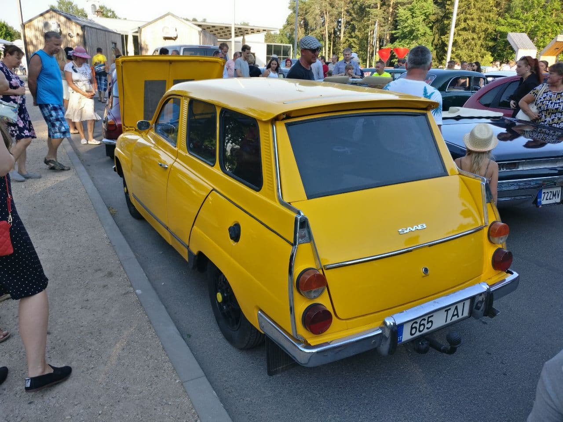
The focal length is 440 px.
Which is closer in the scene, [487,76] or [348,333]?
[348,333]

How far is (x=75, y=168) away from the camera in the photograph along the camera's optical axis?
300 inches

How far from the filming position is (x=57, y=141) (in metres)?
7.29

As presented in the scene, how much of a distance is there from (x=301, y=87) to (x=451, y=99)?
779 centimetres

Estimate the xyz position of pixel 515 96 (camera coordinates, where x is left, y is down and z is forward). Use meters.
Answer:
(-3.88, -1.89, 7.22)

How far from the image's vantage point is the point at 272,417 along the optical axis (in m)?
2.59

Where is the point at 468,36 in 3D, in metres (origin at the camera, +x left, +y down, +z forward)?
(-19.10, -17.88, 44.62)

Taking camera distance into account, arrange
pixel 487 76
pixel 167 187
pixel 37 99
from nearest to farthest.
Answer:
pixel 167 187 → pixel 37 99 → pixel 487 76

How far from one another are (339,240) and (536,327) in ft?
6.90

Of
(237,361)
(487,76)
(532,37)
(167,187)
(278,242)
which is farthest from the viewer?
(532,37)

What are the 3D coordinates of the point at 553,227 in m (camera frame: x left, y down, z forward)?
(-3.41, 0.21, 5.46)

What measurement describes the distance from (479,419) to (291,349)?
123cm

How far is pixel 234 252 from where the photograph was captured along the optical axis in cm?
277

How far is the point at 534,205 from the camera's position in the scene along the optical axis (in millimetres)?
4965

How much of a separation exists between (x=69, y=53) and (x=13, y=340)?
25.1 feet

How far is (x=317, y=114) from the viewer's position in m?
2.81

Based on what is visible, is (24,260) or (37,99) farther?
(37,99)

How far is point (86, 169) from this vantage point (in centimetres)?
789

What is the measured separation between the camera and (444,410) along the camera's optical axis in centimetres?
264

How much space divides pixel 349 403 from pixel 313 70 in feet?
24.2

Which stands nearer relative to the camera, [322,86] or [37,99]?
[322,86]

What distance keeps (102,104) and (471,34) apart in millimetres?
41243

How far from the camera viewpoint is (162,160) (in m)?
4.01
